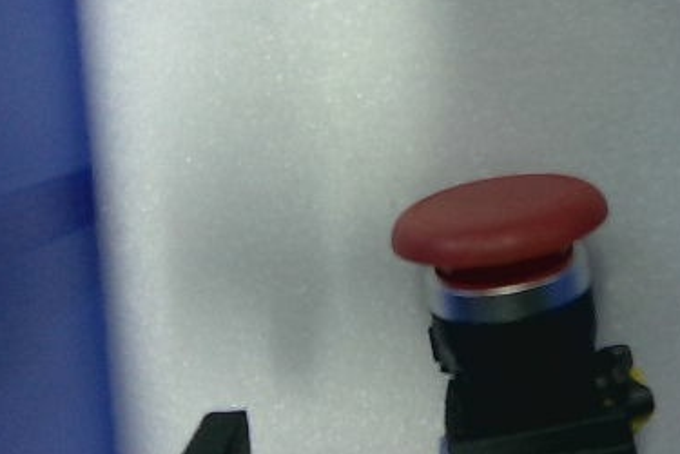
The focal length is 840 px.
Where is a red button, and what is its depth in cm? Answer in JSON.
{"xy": [506, 229], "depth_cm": 13.9}
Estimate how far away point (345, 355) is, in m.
0.175
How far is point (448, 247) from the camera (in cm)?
14.0
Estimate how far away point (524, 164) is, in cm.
17.1
